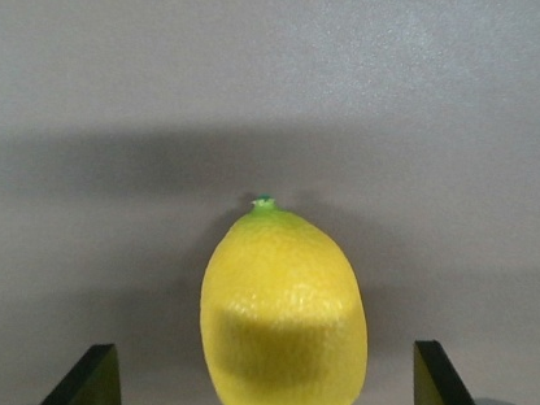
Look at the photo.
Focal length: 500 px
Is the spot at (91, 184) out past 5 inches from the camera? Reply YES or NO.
YES
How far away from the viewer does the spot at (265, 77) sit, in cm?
21.1 centimeters
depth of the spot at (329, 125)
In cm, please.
21.4 centimeters
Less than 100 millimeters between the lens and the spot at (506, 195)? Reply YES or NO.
NO
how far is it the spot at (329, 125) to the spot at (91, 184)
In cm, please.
10.8 centimeters
